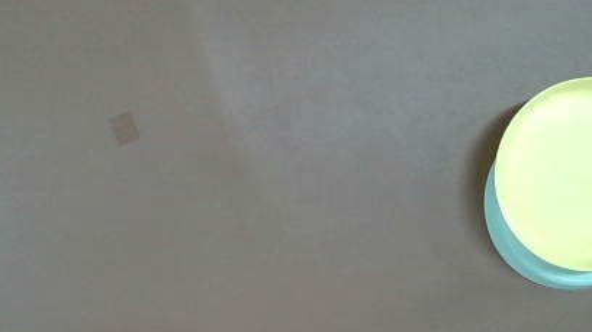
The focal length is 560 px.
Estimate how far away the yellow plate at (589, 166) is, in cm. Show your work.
Physical span ≈ 18.2 cm
Opposite edges: (589, 77), (589, 270)
Span in pixels = 270 − 77 = 193 px
Distance from the camera = focal length × physical span ÷ span in pixels = 560 × 18.2 ÷ 193 = 52.8 cm
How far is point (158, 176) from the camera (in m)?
0.569
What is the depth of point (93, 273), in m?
0.574
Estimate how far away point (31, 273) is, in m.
0.575
